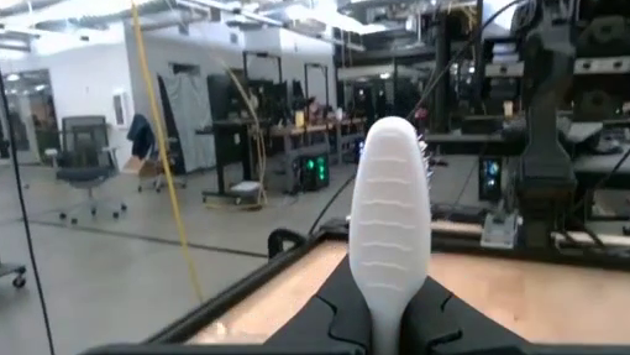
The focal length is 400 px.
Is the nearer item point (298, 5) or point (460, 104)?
point (460, 104)

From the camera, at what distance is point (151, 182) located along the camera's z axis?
5.79 meters

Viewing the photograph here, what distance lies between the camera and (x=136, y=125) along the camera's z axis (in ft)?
18.43

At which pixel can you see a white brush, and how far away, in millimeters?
(388, 226), 78 millimeters

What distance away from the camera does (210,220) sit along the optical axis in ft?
13.46

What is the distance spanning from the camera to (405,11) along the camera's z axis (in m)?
5.39

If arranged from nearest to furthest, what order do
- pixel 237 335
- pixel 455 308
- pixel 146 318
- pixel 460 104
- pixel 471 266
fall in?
pixel 455 308
pixel 237 335
pixel 471 266
pixel 460 104
pixel 146 318

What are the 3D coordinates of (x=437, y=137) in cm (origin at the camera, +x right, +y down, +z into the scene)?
(40.9, -13.1, 131.9)

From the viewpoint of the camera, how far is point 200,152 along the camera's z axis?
6002 mm

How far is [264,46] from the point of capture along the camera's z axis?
580.4cm

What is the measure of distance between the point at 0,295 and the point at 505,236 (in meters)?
3.16

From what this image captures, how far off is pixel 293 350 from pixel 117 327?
8.186 feet

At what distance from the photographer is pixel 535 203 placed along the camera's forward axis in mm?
614

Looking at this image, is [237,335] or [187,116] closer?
[237,335]

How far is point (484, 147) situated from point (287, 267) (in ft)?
2.73

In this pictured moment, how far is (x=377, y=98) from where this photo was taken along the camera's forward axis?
18.492 feet

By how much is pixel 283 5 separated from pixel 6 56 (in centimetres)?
364.0

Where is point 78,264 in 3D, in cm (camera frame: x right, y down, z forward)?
(-182.3, 66.8, 311.1)
